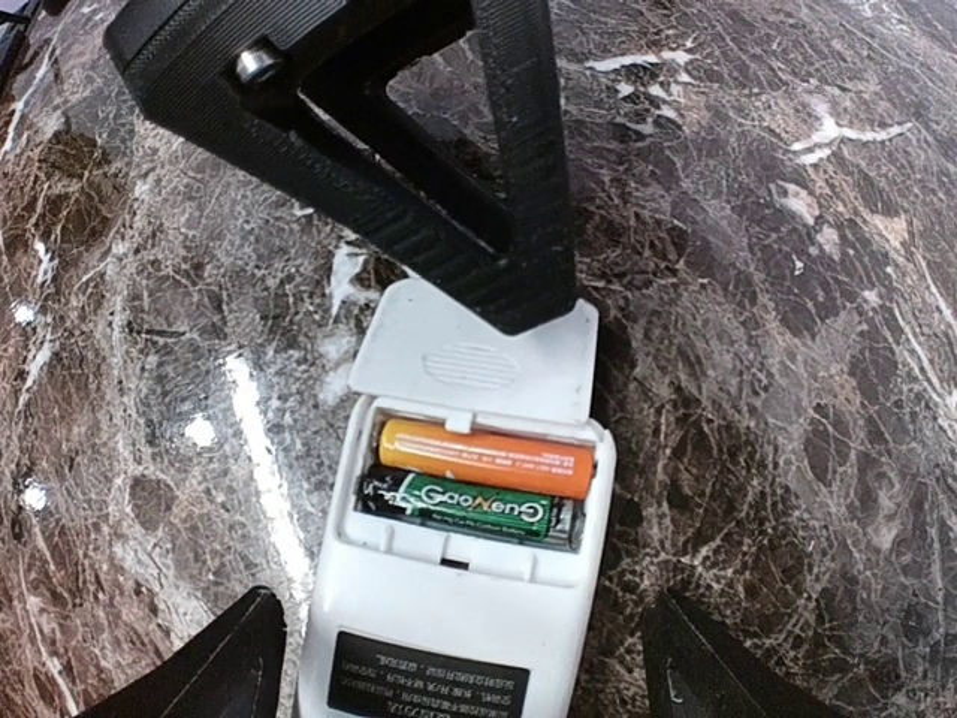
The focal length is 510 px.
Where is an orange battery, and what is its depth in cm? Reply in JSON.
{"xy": [494, 459], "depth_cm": 9.6}
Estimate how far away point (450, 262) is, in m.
0.084
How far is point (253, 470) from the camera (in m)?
0.118
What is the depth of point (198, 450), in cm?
12.1
